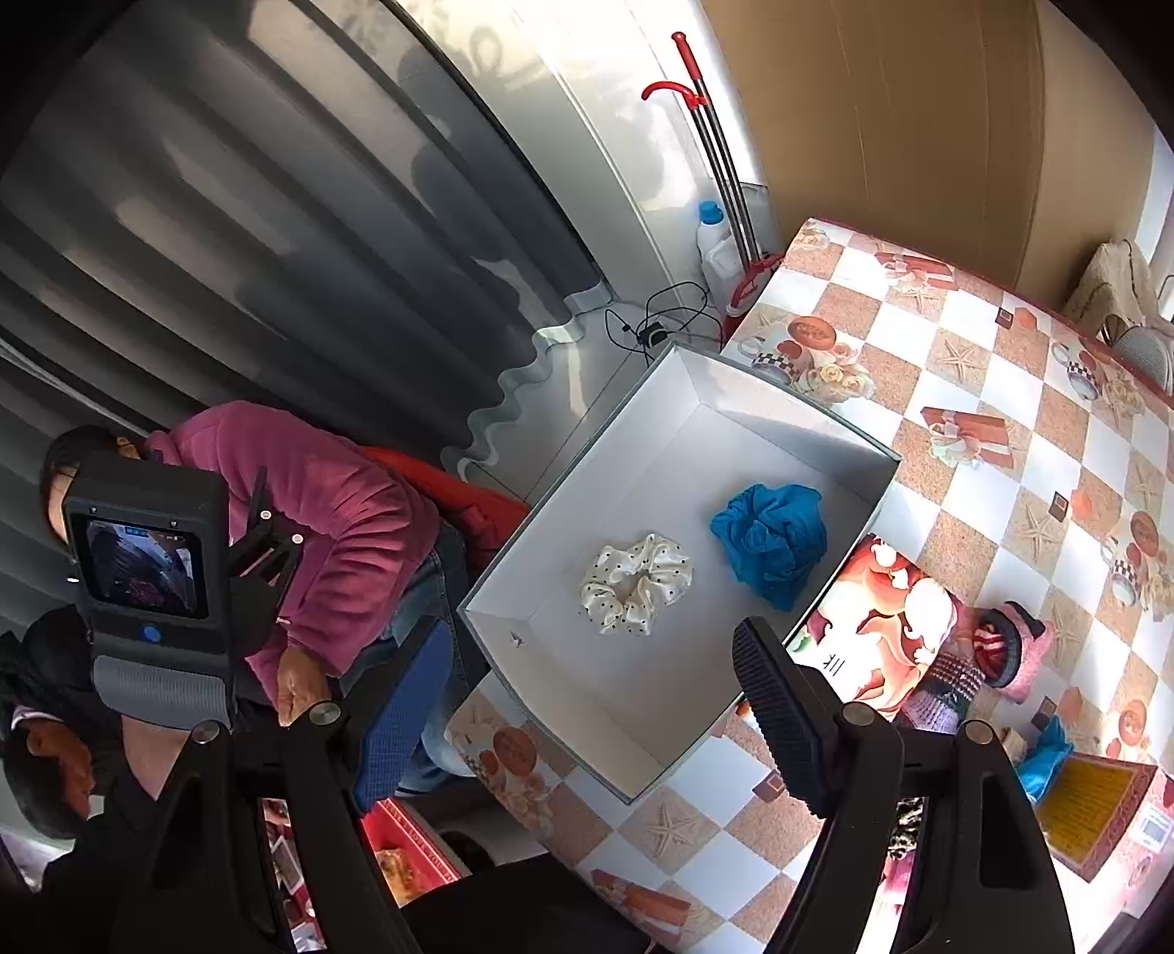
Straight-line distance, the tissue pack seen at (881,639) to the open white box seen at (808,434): 164 mm.
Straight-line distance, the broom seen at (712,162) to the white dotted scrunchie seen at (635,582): 750 mm.
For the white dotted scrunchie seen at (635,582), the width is 94 mm.
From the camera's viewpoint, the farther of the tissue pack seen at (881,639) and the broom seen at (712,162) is the broom.
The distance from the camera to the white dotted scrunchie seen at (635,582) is 377 mm.
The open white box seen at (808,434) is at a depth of 319 mm.
